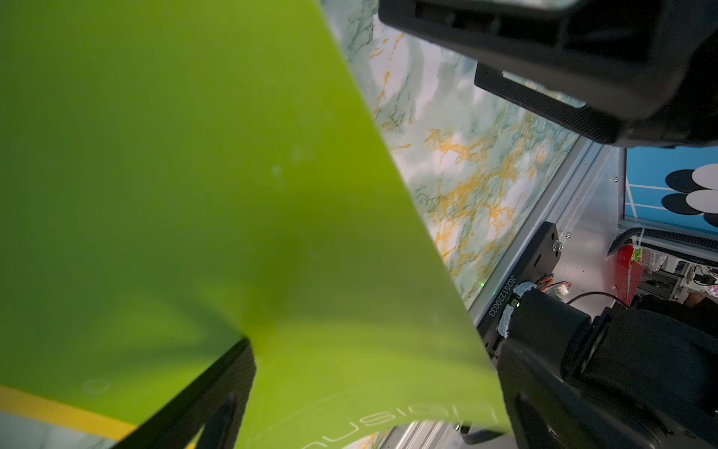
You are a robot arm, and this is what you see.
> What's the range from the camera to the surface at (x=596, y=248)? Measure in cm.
Around 43.4 cm.
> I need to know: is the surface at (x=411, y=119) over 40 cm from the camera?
no
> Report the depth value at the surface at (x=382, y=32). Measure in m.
I'd estimate 0.123 m.
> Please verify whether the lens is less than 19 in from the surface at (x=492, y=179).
yes
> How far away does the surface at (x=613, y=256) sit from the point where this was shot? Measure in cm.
About 51.6 cm from the camera.
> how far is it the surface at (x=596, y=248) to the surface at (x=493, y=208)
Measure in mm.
358 mm or so.
